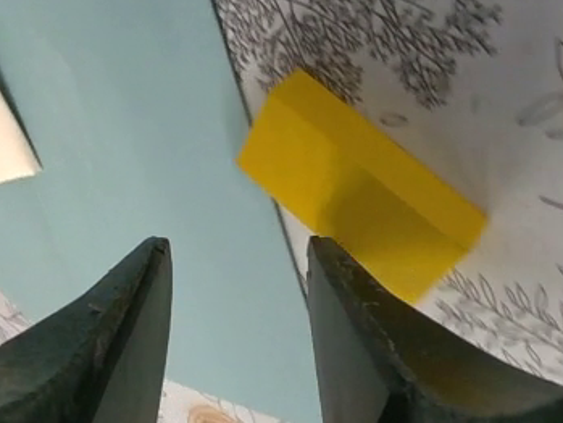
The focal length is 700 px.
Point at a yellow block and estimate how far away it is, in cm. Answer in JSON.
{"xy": [328, 165], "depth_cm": 14.3}
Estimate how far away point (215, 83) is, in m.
0.17
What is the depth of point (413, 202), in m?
0.14
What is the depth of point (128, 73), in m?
0.18
